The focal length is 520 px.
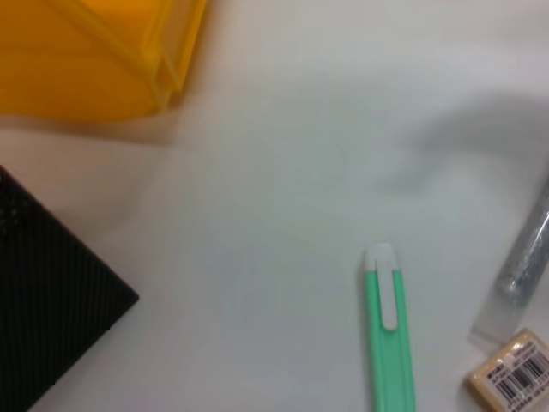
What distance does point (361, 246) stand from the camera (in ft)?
0.773

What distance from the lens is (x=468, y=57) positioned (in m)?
0.281

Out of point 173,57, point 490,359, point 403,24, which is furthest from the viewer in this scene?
point 403,24

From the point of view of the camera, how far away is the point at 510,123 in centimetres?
25.9

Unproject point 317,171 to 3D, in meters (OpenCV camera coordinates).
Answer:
(0.024, -0.018, 0.257)

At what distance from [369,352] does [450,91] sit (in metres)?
0.142

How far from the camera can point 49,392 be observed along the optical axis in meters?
0.218

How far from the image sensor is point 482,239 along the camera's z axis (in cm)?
23.2

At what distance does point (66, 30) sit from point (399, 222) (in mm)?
161

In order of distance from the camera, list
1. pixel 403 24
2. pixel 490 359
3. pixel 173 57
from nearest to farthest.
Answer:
pixel 490 359 → pixel 173 57 → pixel 403 24

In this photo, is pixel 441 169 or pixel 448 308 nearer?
pixel 448 308

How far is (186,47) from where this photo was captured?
0.260m

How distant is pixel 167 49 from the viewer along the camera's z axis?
0.764 feet

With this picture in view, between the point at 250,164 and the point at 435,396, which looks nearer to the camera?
the point at 435,396

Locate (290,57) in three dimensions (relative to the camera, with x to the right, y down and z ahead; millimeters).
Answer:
(12, -85, 293)

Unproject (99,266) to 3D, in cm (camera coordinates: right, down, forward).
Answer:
(-6.1, 2.1, 18.8)

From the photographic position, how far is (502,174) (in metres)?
0.246

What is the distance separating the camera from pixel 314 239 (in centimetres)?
24.0

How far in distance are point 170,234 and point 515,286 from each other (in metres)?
0.151

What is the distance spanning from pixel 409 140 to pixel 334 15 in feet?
0.312

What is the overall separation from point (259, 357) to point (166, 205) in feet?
0.287

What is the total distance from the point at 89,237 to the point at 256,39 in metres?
0.145

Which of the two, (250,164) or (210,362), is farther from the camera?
(250,164)
